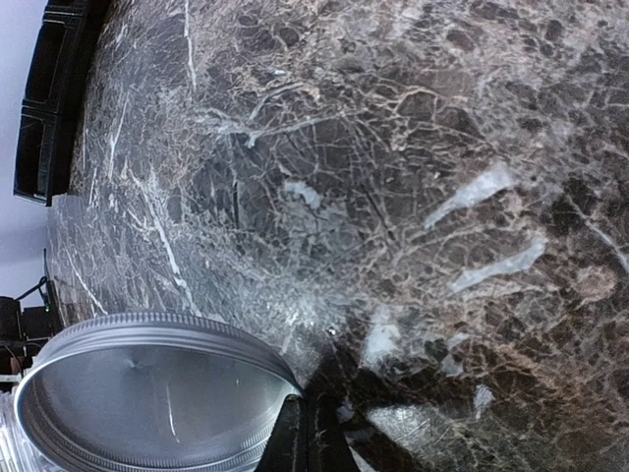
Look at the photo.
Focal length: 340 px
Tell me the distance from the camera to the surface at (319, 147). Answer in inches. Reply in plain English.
From the lens, the surface at (319, 147) is about 3.7 inches away.
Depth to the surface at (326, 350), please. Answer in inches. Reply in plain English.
The surface at (326, 350) has a depth from the camera of 3.7 inches.
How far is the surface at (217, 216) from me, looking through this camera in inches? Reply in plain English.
The z-distance from the camera to the surface at (217, 216) is 5.0 inches.
